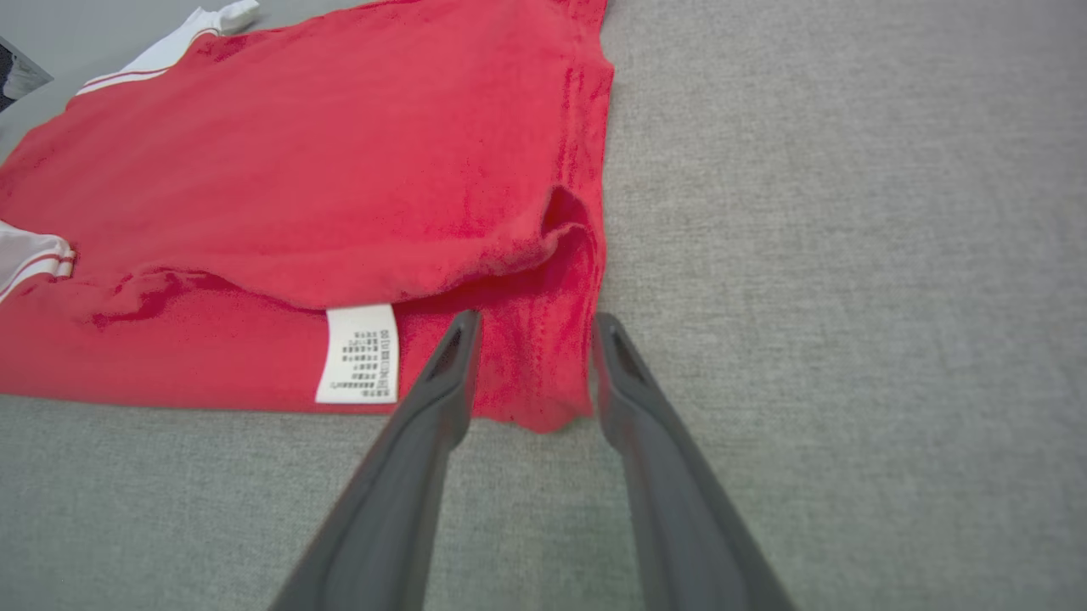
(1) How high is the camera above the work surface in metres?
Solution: 0.12
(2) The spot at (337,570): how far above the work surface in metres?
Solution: 0.07
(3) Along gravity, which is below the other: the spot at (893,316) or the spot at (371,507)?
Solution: spot at (893,316)
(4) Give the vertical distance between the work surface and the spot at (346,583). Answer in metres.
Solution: 0.07
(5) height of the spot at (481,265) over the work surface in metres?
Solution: 0.02
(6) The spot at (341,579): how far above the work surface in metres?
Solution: 0.07
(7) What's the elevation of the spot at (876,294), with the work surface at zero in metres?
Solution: 0.00
